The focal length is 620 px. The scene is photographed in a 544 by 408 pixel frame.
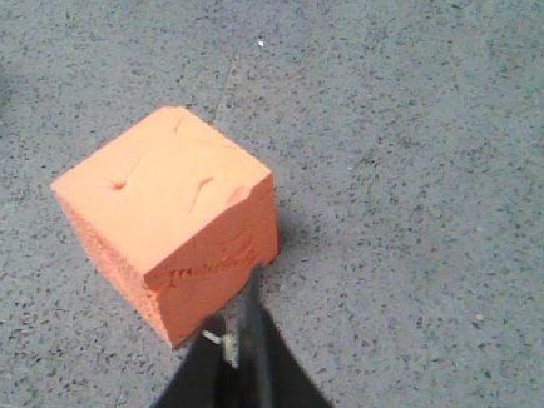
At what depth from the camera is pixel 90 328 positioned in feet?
0.85

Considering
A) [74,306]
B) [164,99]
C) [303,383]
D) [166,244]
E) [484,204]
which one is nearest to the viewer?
[303,383]

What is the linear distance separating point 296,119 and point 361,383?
0.14 meters

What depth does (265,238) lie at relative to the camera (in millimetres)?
256

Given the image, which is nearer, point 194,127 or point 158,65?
point 194,127

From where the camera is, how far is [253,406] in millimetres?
85

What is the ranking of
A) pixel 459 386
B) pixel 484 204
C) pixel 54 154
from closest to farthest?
pixel 459 386, pixel 484 204, pixel 54 154

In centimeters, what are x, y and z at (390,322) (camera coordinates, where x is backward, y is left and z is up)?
(-25.6, -4.8, -4.8)

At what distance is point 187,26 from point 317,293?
203 mm

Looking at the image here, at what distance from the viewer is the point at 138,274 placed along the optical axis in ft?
0.68

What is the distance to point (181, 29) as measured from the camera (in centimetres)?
38.0

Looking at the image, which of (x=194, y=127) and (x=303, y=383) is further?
(x=194, y=127)

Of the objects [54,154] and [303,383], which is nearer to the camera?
[303,383]

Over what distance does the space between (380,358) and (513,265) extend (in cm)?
7.2

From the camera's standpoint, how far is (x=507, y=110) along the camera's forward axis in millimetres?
325

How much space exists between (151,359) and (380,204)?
12.5 cm

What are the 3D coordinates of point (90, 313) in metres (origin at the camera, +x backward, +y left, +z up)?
(-0.263, 0.078, -0.047)

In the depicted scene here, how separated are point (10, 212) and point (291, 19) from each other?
20.1cm

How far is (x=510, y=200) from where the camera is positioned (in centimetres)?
29.0

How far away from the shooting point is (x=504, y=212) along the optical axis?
0.29m

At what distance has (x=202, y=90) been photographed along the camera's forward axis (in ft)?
1.13

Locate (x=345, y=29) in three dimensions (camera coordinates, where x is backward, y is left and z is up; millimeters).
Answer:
(-372, -44, 104)

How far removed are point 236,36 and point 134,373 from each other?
0.21m
